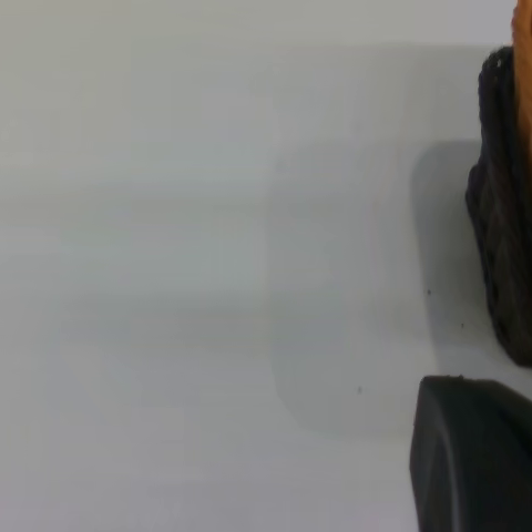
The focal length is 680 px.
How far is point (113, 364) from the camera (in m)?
0.415
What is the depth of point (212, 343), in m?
0.423
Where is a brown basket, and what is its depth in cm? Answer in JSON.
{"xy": [498, 196], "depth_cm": 35.7}
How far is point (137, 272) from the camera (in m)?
0.443
